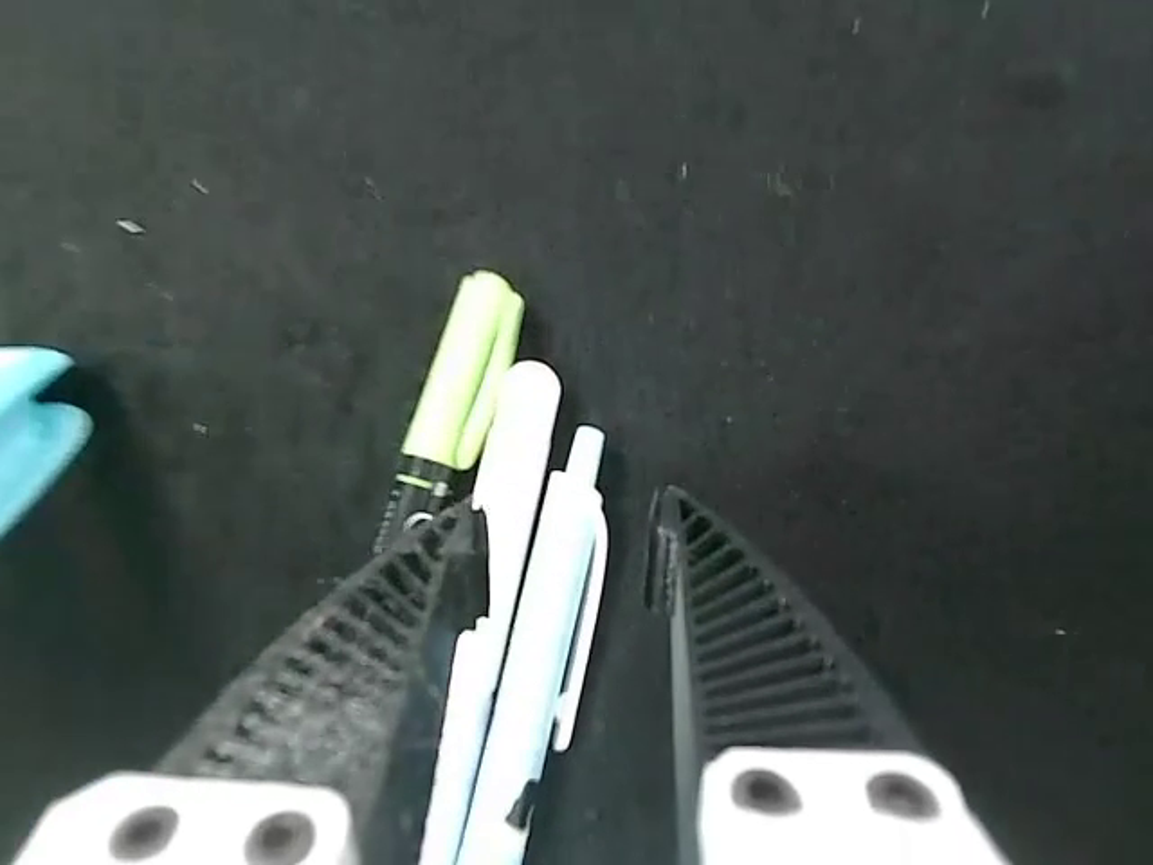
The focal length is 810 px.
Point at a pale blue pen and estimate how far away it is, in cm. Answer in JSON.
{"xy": [550, 649], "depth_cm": 15.5}
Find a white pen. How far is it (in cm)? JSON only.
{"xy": [512, 451], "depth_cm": 16.3}
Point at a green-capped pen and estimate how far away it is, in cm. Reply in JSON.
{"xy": [462, 372], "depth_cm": 16.7}
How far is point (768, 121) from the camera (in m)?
0.18
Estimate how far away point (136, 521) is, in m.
0.19
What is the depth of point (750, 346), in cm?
16.6
